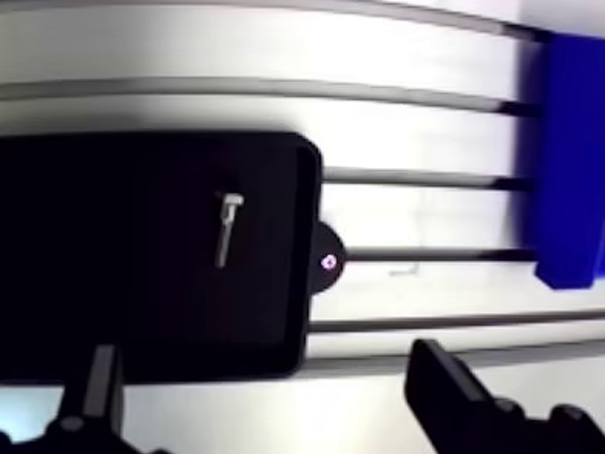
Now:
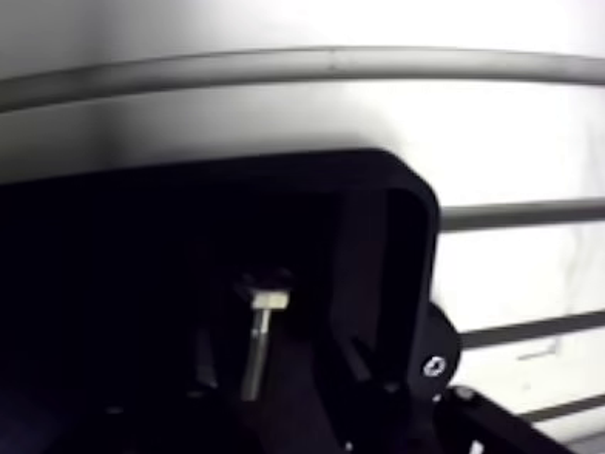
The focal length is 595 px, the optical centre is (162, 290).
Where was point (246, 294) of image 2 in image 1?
[220, 194]
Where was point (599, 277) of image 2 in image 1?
[442, 224]
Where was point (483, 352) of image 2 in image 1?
[365, 266]
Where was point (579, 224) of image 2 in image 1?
[424, 188]
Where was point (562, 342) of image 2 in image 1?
[420, 267]
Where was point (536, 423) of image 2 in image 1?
[411, 331]
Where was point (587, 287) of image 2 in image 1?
[434, 230]
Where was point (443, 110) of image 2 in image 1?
[333, 115]
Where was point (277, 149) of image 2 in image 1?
[243, 128]
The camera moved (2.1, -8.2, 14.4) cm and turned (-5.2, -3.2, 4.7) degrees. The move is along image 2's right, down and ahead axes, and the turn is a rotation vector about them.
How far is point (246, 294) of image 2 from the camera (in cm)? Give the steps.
Same point in image 1: (220, 194)
Lens distortion: small
Without the rotation = (220, 194) rotated by (5.2, 3.2, -4.7) degrees = (245, 131)
Shift in y = 131 - 294 = -163 px
Pixels from centre = 131 - 290 = -159 px
Depth = (focal length × move down - pixels from centre × move ahead) / shift = (595 × (-8.2) - (-159) × 14.4) / (-163) = (-4879 - (-2289.6)) / (-163) = -2589.4 / (-163) = 15.9 cm
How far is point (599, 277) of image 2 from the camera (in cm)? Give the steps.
Same point in image 1: (442, 224)
Lens distortion: too large to triangulate
Estimated depth ≈ 18.4 cm
